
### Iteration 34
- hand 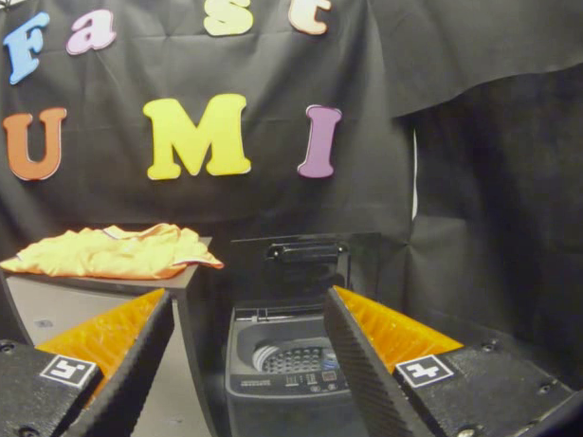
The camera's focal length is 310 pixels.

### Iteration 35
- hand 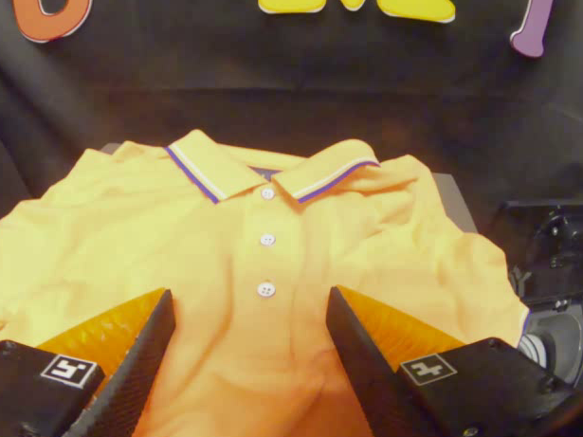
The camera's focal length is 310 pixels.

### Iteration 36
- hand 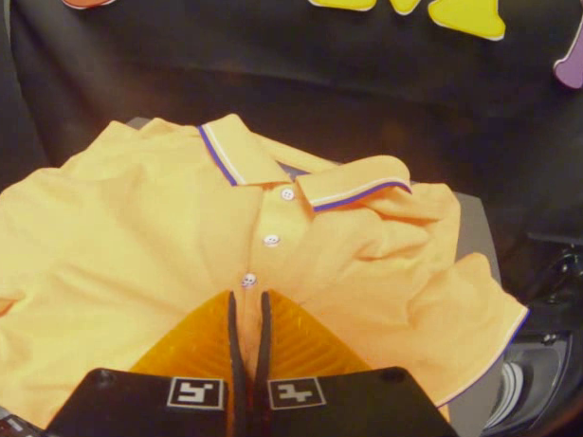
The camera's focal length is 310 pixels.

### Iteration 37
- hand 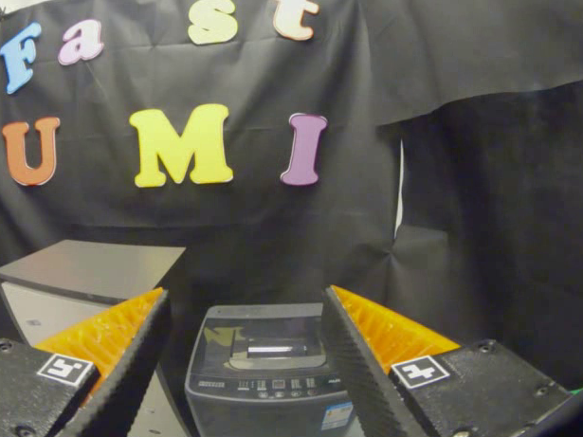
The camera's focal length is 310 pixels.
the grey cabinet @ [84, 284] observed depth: 0.47 metres
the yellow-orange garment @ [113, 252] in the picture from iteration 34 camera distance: 0.48 metres
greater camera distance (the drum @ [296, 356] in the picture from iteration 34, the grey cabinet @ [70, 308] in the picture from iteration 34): the drum
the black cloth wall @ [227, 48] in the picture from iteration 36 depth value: 0.49 metres
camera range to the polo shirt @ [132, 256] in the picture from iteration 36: 0.16 metres
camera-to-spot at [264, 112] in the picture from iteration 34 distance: 1.00 metres
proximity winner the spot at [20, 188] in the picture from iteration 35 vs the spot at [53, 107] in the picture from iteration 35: the spot at [53, 107] in the picture from iteration 35
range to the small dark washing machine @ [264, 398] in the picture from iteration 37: 0.51 metres
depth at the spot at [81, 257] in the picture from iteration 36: 0.15 metres
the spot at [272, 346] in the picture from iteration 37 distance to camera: 0.71 metres
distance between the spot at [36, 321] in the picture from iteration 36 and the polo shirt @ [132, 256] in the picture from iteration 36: 0.08 metres
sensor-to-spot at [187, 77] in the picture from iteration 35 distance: 0.52 metres
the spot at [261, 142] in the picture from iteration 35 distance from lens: 0.64 metres
